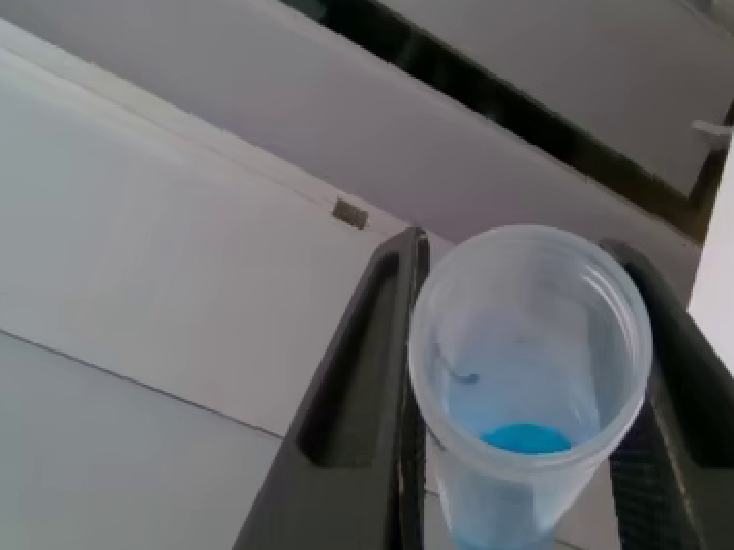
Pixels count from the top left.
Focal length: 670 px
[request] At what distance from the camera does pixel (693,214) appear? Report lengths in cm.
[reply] 159.9
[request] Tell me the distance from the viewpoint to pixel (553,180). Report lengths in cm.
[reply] 107.1
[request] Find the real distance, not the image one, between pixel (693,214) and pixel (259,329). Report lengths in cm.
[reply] 118.6
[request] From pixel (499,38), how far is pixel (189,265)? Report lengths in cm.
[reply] 89.5
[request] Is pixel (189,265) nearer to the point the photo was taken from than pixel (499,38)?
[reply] Yes.
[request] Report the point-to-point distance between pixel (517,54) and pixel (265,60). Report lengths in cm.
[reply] 67.7
